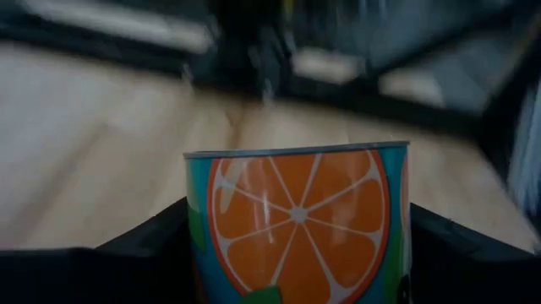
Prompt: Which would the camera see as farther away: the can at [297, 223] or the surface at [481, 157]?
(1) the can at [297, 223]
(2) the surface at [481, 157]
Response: 2

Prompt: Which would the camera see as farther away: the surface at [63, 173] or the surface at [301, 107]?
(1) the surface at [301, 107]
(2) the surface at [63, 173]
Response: 1

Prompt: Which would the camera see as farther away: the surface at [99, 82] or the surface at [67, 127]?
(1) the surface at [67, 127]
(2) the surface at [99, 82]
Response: 2

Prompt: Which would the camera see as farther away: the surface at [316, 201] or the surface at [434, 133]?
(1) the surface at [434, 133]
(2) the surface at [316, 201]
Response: 1

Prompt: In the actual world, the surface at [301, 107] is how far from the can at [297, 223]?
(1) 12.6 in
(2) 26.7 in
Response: 1

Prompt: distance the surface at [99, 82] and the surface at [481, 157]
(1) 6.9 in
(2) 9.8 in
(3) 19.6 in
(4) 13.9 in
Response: 3

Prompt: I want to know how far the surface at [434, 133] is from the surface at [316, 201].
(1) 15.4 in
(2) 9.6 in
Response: 1

